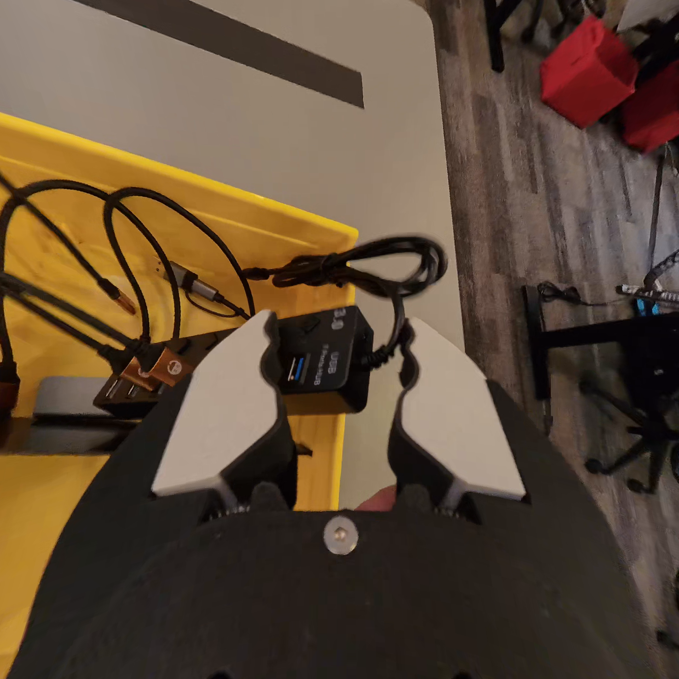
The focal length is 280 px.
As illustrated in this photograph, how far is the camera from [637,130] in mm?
1997

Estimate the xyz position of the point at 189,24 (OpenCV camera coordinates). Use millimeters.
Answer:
(-141, -294, 266)

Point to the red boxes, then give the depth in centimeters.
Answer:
(587,69), 155.1 centimeters

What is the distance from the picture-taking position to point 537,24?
5.669ft

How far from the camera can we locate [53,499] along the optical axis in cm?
18.6

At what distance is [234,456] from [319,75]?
40.4 centimetres

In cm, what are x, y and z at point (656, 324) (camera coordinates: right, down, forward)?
(110.8, -5.3, 99.6)

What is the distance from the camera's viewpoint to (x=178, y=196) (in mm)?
161

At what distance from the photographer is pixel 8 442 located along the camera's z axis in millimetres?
141

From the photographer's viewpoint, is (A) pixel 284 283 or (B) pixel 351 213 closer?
(A) pixel 284 283

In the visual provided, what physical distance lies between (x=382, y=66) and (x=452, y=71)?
1617 mm

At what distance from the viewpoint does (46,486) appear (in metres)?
0.186

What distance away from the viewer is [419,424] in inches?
2.92

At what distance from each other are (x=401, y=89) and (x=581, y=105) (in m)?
2.251

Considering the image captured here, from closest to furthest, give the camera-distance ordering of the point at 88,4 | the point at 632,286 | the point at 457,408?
the point at 457,408 < the point at 88,4 < the point at 632,286

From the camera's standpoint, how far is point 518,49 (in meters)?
1.733

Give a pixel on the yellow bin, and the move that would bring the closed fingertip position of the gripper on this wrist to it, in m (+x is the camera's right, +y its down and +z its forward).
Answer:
[220,216], offset (-0.074, -0.065, 0.032)

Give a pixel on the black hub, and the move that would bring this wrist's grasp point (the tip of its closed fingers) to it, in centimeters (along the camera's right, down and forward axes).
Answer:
(323, 360), offset (-0.7, 1.9, -2.7)

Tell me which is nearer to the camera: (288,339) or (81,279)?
(288,339)

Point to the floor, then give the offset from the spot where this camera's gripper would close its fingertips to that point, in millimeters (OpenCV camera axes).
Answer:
(514, 220), offset (917, -613, 1348)

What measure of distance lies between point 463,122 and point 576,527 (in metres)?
1.883
